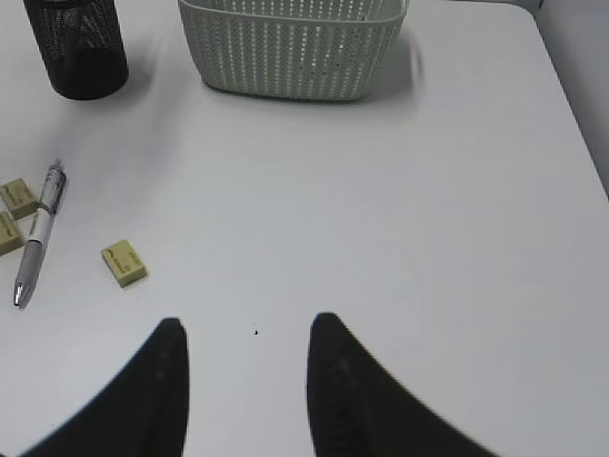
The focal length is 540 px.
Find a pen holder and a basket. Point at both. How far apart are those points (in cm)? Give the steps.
Pen holder: at (77, 32), depth ≈ 47.2 cm
Basket: at (281, 49), depth ≈ 46.3 cm
Difference in the image plane ≈ 17.6 cm
Depth difference = 47.2 - 46.3 = 0.9 cm
Total distance = √(difference in the image plane² + depth difference²) = √(17.6² + 0.9²) = 17.6 cm
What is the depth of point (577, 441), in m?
0.326
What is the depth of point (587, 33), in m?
0.529
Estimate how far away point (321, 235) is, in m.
0.420
